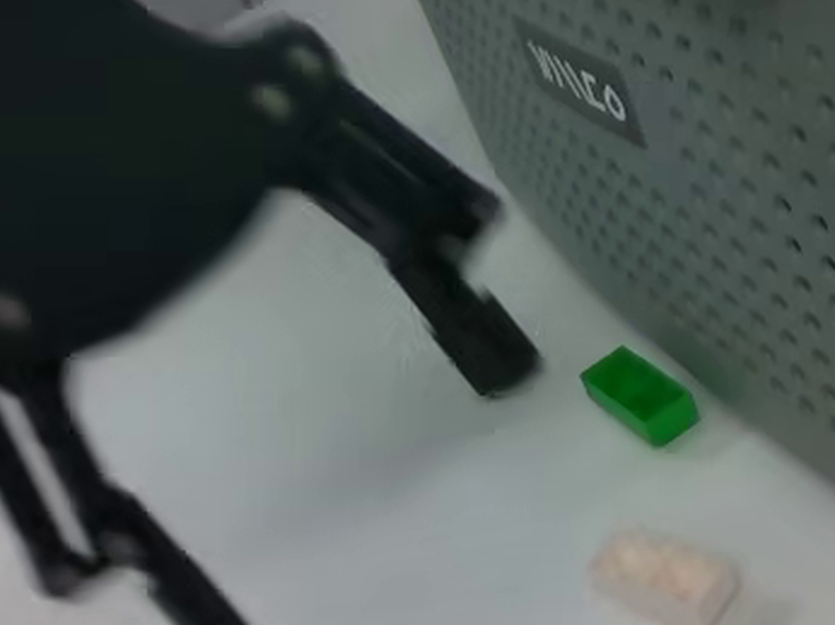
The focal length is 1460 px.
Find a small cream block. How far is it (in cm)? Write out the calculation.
Pixel: (672, 582)
Edges: (597, 556), (726, 603)
Span in pixels = sqrt((726 - 597)^2 + (603 - 556)^2) = 137 px
Physical span: about 3.5 cm
Distance = focal length * physical span / span in pixels = 1460 * 3.5 / 137 = 37.3 cm
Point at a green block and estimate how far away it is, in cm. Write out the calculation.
Pixel: (623, 380)
Edges: (597, 363), (686, 430)
Span in pixels = sqrt((686 - 597)^2 + (430 - 363)^2) = 111 px
Physical span: about 3.2 cm
Distance = focal length * physical span / span in pixels = 1460 * 3.2 / 111 = 42.1 cm
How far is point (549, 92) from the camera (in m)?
0.369
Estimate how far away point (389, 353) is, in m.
0.466
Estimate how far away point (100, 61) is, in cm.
26.5
